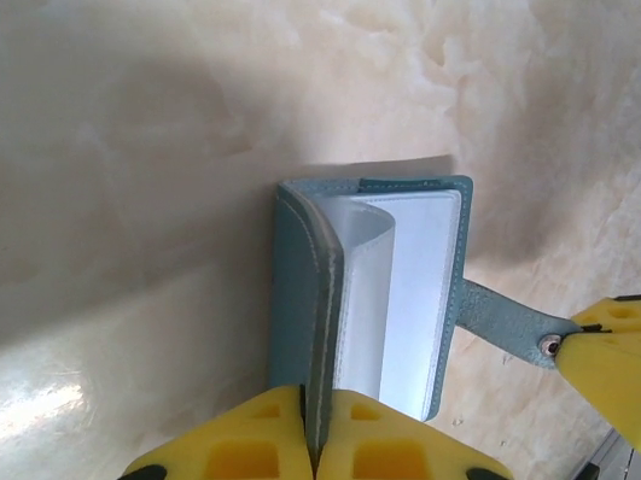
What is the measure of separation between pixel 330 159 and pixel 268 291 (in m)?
0.043

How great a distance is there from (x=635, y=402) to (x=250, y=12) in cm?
17.0

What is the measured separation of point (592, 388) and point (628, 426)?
1.5cm

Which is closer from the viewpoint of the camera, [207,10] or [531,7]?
[207,10]

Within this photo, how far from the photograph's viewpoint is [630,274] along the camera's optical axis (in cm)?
43.0

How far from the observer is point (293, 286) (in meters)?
0.121

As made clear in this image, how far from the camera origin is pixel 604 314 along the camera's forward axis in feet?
0.617

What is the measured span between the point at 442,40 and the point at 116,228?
126mm

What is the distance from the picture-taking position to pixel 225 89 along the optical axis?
4.46 inches

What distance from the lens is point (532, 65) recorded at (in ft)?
0.700

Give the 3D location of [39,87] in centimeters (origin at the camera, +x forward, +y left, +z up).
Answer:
(8.7, 5.3, 2.9)

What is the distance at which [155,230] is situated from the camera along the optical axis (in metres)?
0.110

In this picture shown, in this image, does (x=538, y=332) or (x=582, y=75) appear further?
(x=582, y=75)

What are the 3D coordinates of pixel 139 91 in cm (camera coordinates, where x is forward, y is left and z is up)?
(10.0, 3.8, 3.2)

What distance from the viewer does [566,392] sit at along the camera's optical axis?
38.0 cm

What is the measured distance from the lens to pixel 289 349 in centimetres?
12.8

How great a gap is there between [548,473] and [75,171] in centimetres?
45.0

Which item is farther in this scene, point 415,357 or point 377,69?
point 415,357

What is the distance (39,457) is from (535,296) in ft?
0.857

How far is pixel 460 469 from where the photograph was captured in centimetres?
6.2

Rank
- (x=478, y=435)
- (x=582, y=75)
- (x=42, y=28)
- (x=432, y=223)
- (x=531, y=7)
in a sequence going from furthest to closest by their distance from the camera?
(x=478, y=435), (x=582, y=75), (x=531, y=7), (x=432, y=223), (x=42, y=28)

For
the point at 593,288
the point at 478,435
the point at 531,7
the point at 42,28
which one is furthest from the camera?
the point at 593,288

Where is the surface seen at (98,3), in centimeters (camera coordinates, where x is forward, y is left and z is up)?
(9.0, 4.3, 4.6)
